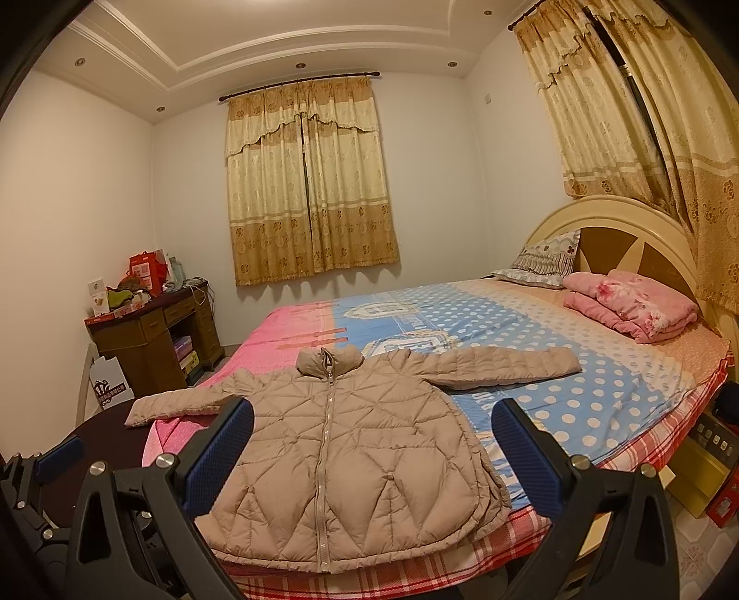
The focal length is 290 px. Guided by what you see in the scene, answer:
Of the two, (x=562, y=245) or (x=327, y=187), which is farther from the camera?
(x=327, y=187)

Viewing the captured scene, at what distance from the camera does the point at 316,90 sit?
6.210ft

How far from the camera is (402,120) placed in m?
2.085

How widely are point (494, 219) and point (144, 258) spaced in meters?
2.960

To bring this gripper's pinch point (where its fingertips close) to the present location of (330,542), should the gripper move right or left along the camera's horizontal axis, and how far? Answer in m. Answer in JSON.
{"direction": "left", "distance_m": 0.053}

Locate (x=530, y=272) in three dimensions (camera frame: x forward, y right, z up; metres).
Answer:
(1.515, 0.957, 0.268)

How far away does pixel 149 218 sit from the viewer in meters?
1.938

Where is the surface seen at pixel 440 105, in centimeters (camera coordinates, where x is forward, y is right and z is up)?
(206.1, 63.7, 197.7)

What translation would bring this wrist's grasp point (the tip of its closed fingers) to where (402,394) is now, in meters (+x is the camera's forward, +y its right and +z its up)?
(0.422, 0.060, -0.120)

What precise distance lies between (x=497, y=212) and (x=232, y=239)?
2.306m

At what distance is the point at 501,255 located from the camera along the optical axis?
7.327ft

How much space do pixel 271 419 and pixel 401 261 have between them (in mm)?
2079

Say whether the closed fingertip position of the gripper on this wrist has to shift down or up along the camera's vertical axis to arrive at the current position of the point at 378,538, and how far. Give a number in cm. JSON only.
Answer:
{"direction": "down", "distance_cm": 23.1}

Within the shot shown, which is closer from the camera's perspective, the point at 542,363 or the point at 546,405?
the point at 546,405

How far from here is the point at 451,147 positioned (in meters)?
2.177

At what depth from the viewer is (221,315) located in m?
2.373

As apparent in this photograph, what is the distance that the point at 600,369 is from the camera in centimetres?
52.7

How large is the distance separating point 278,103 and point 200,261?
5.285 ft

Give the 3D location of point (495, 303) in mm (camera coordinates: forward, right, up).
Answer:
(1195, 556, 62)

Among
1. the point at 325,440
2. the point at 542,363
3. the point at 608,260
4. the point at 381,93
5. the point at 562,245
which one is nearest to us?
the point at 325,440

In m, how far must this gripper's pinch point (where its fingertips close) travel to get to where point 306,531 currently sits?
0.297

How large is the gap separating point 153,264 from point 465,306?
7.458ft

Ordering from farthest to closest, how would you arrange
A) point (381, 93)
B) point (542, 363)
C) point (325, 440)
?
point (381, 93) → point (542, 363) → point (325, 440)

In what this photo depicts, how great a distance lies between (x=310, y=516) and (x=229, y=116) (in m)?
2.877

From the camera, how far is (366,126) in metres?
2.030

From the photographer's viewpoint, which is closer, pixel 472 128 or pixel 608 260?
pixel 608 260

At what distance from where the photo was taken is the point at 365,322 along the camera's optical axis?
1170 mm
